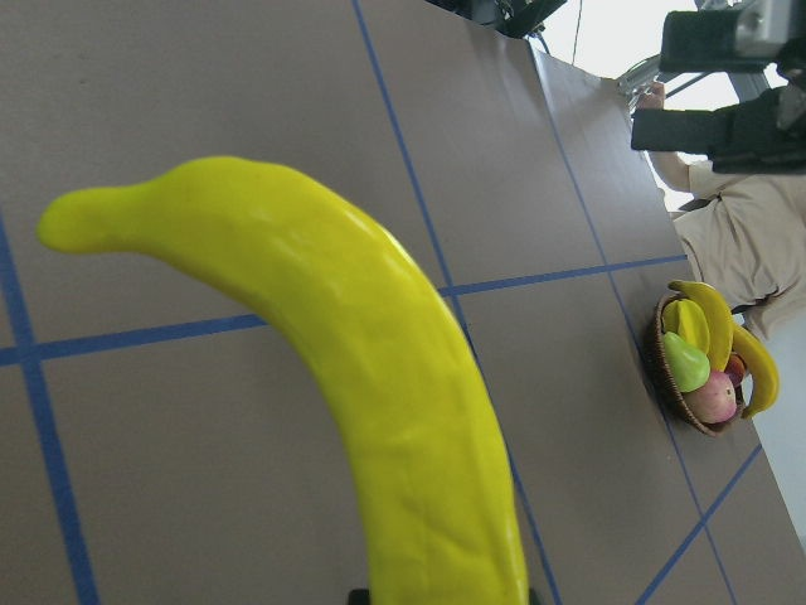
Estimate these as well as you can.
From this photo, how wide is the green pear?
Looks like 5.3 centimeters.
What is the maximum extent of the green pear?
Around 8.0 centimeters long.
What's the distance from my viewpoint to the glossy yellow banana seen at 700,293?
Its depth is about 93.5 centimeters.
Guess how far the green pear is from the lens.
Approximately 85.2 centimeters.
